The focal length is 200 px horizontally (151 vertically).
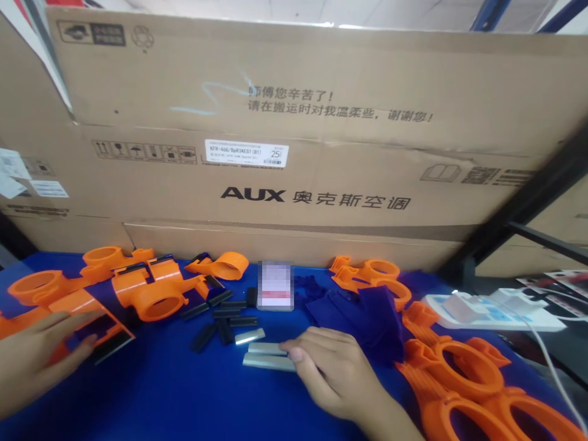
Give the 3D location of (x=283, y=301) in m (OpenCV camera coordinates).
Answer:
(-0.025, 0.221, 0.411)

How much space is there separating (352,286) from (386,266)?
4.60 inches

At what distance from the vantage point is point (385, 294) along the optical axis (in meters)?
0.405

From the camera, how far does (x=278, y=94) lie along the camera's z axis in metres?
0.293

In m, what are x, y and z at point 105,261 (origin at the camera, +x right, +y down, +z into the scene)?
(-0.453, 0.132, 0.414)

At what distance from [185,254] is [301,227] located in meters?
0.326

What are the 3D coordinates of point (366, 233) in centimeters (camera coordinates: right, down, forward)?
(17.0, 3.9, 50.2)

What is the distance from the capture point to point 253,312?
15.71 inches

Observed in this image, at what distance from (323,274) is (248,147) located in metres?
0.427

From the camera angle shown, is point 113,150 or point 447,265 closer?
point 113,150

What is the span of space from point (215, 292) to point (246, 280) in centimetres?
8.4

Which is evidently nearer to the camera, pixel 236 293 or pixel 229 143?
pixel 229 143

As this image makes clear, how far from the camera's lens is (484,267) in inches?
21.94

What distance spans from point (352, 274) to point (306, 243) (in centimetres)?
14.1

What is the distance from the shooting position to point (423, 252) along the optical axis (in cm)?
55.6

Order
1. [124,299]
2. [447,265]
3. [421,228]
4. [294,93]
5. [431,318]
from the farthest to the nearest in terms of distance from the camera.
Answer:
1. [447,265]
2. [421,228]
3. [431,318]
4. [124,299]
5. [294,93]

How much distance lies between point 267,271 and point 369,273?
0.830ft

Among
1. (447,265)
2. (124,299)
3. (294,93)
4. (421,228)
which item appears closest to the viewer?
(294,93)

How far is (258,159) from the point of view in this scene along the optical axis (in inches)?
13.56

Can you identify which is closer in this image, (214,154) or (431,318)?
(214,154)

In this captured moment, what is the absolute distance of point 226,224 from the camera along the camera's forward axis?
0.452m

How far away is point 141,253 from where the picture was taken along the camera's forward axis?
0.467 meters

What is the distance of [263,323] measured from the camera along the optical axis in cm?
38.3
